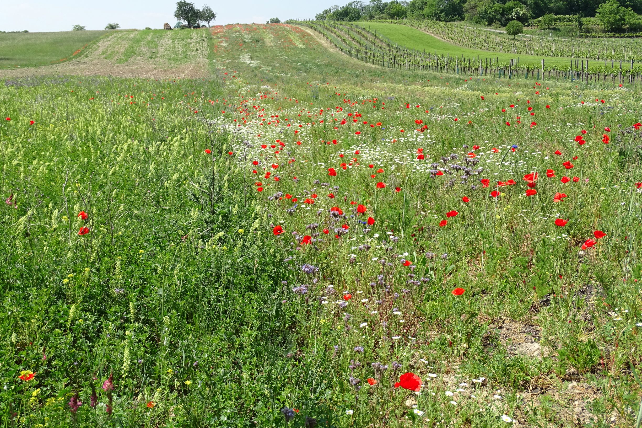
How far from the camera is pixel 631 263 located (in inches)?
122

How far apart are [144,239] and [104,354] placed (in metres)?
1.47

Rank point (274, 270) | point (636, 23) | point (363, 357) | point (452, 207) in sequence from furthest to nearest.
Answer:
point (636, 23)
point (452, 207)
point (274, 270)
point (363, 357)

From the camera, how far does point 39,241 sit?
3.33 m

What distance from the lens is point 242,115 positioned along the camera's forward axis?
1120 centimetres

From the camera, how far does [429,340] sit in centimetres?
282

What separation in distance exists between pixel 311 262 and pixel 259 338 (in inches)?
44.7

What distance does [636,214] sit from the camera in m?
3.54

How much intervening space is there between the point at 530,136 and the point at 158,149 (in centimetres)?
682

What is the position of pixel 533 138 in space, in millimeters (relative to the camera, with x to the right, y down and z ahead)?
(3964, -1417, 6902)

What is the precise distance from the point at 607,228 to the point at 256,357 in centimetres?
351

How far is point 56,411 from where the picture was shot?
1.75m

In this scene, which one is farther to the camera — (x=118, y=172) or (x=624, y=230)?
(x=118, y=172)

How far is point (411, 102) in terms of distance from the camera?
11.4 meters

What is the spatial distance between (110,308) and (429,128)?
7.09 metres

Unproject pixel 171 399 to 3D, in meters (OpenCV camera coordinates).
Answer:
(-0.80, 1.00, 1.98)

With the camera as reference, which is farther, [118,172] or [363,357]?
[118,172]

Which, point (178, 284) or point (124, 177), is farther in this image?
point (124, 177)

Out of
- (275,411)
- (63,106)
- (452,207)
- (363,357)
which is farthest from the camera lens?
(63,106)

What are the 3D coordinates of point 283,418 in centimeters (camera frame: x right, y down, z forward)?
(-20, 109, 197)

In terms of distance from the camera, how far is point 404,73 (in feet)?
88.4

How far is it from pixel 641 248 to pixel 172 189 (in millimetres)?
4994

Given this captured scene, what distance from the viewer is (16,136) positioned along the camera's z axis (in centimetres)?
703
